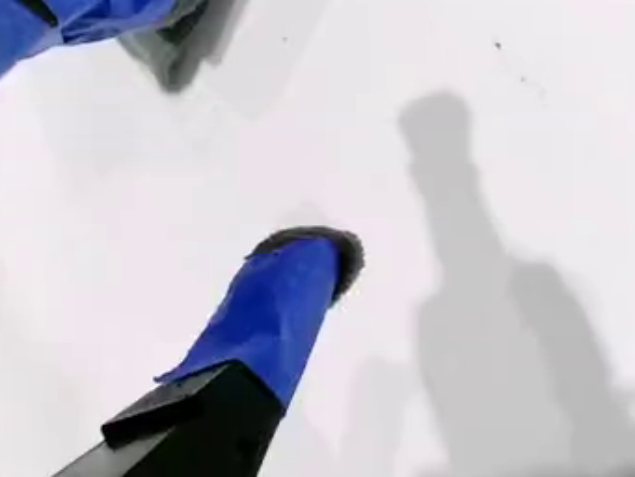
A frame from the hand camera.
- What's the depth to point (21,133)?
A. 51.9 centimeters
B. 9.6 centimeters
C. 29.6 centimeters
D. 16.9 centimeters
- C.
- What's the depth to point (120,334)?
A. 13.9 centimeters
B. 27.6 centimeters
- B.
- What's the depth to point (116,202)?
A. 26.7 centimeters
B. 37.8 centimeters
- A.
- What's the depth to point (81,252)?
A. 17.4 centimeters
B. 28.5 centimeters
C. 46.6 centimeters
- B.
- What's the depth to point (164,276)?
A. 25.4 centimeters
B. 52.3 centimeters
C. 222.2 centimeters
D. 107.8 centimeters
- A.
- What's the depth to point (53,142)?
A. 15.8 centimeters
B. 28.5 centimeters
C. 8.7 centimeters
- B.
